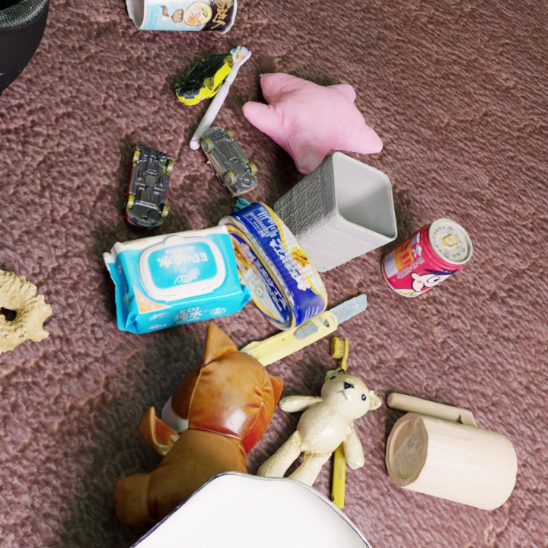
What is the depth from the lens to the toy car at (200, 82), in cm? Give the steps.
Edge pixels: (180, 102), (231, 54)
Physical size parallel to the image plane ~ 8.9 cm
Size in the image = sqrt((231 - 180)**2 + (102 - 54)**2) = 70 px
Focal length ~ 700 px
Distance from the camera = focal length * physical size / size in the image = 700 * 8.9 / 70 = 89.0 cm
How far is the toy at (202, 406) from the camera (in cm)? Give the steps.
Edge pixels: (250, 355), (131, 524)
Physical size parallel to the image plane ~ 19.1 cm
Size in the image = sqrt((250 - 131)**2 + (524 - 355)**2) = 207 px
Distance from the camera = focal length * physical size / size in the image = 700 * 19.1 / 207 = 64.6 cm
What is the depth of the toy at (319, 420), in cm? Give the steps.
Edge pixels: (338, 369), (305, 484)
Physical size parallel to the image plane ~ 12.2 cm
Size in the image = sqrt((338 - 305)**2 + (484 - 369)**2) = 120 px
Distance from the camera = focal length * physical size / size in the image = 700 * 12.2 / 120 = 71.2 cm
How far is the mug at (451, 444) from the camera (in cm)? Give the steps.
Edge pixels: (388, 436), (517, 470)
Physical size parallel to the image plane ~ 14.4 cm
Size in the image = sqrt((517 - 388)**2 + (470 - 436)**2) = 133 px
Distance from the camera = focal length * physical size / size in the image = 700 * 14.4 / 133 = 75.8 cm
